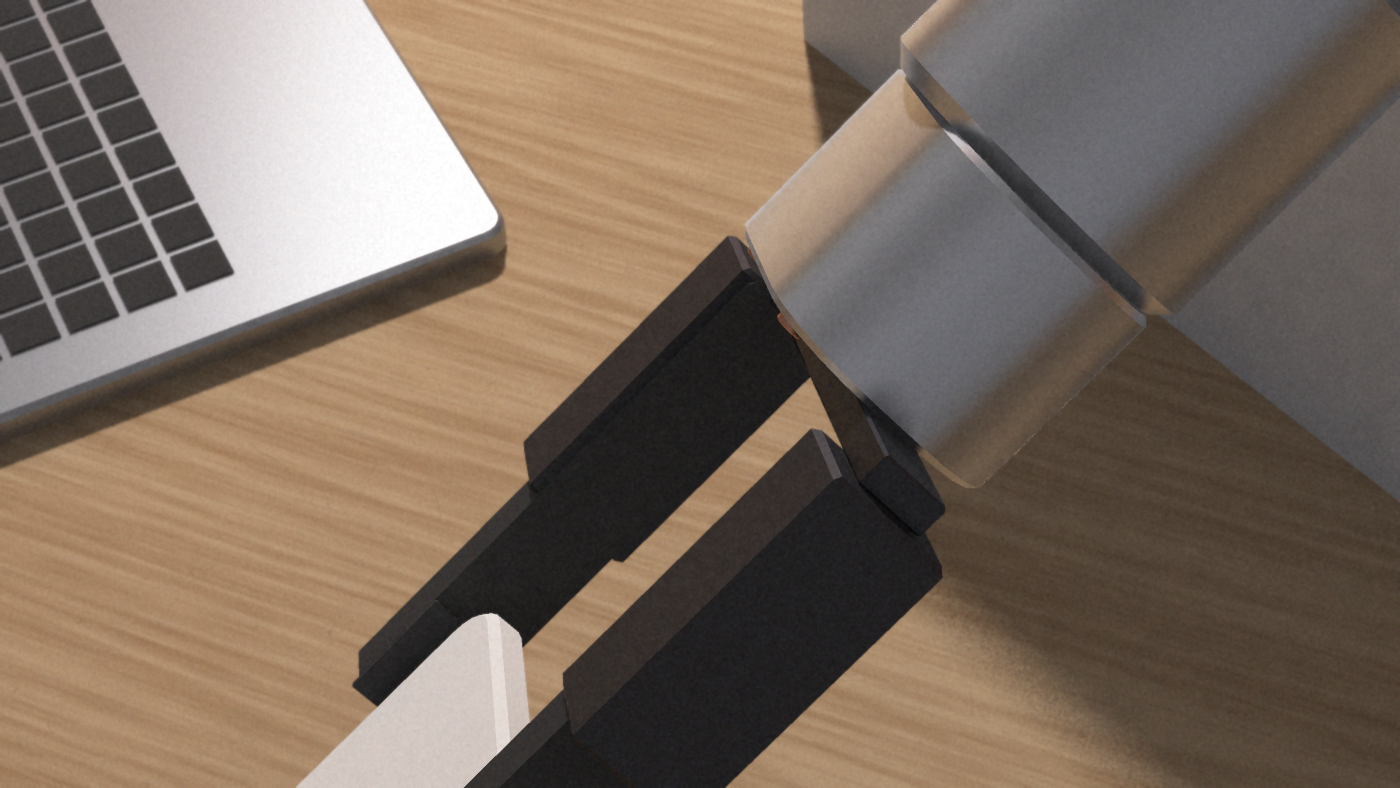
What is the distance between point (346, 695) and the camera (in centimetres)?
81.7

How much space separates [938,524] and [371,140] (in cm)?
23.9

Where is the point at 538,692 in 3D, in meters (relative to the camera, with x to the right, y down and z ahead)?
(-0.045, 0.084, 0.814)

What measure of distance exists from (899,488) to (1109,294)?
4.5cm

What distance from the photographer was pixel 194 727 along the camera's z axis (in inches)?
31.99

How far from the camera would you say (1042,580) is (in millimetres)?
829

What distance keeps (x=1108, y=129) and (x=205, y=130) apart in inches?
23.07

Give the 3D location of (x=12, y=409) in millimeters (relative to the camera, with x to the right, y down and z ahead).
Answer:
(-208, 5, 881)

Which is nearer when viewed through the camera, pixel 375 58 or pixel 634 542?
pixel 634 542

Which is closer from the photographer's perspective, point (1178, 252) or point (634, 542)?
point (1178, 252)

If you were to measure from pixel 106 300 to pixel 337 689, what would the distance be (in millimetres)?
166

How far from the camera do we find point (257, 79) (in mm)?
974

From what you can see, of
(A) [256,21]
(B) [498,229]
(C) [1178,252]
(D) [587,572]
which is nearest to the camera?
(C) [1178,252]

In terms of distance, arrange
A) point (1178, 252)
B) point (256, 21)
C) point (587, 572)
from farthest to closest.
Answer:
1. point (256, 21)
2. point (587, 572)
3. point (1178, 252)

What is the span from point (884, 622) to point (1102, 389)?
1.567 feet

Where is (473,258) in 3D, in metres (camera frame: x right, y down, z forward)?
(-0.072, -0.043, 0.923)

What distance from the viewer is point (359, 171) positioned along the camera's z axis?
941 millimetres

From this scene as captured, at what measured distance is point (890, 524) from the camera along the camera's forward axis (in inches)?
15.93

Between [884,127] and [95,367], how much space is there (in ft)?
1.620

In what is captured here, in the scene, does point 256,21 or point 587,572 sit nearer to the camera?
point 587,572

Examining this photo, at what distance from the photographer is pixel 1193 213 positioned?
42.5cm

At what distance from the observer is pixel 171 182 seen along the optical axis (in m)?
0.942

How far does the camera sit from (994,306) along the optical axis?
0.422 metres
